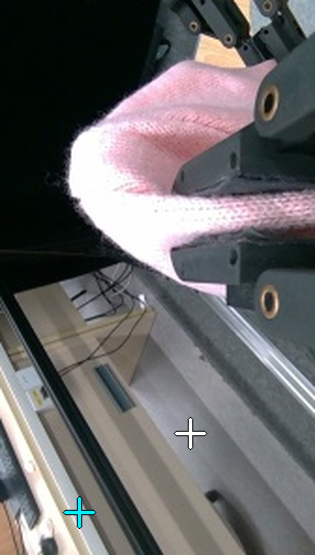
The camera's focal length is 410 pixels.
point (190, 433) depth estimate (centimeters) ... 183.1
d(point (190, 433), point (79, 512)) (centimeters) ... 77.4
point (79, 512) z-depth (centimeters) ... 114.9
